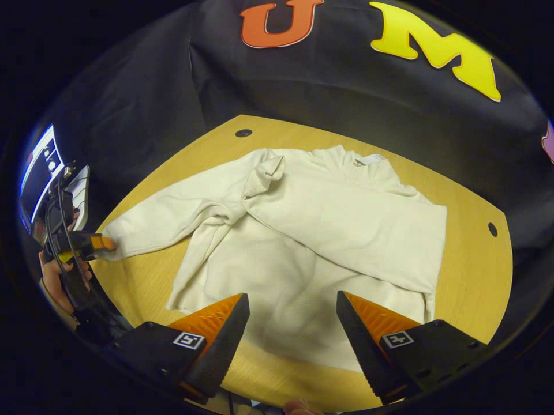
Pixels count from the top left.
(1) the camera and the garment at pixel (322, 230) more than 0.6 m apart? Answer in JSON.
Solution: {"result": false}
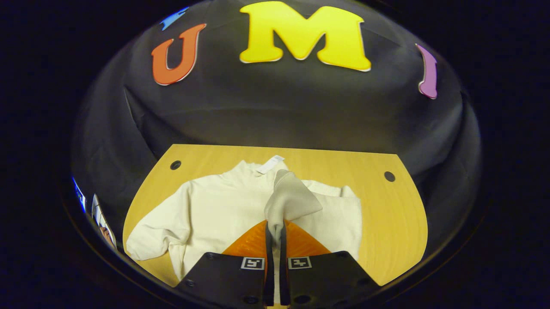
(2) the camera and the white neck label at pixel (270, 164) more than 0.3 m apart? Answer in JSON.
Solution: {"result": true}
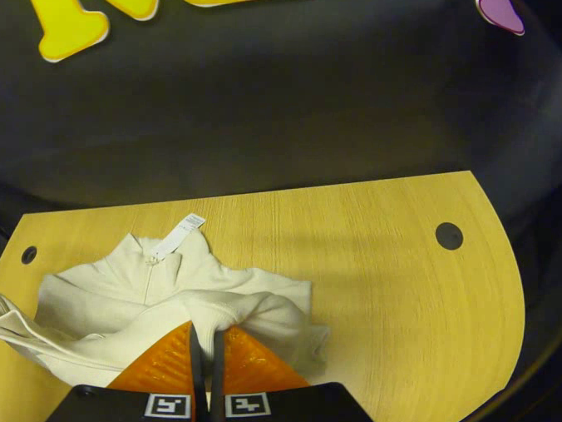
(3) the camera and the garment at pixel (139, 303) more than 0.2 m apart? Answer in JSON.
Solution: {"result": true}
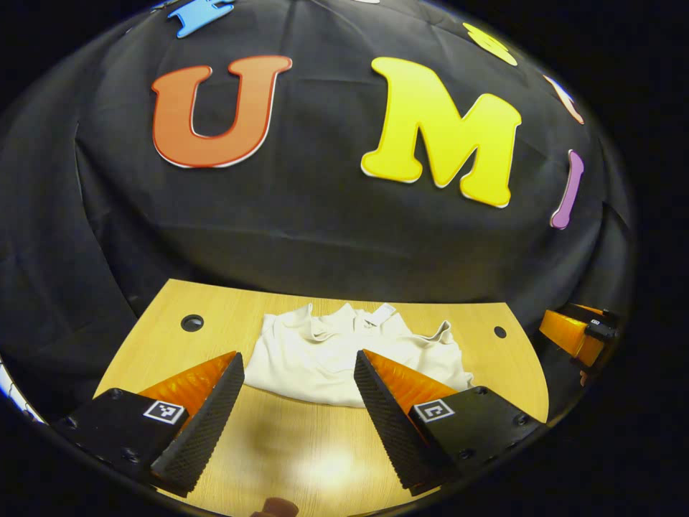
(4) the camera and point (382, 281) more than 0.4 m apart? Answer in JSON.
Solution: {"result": true}
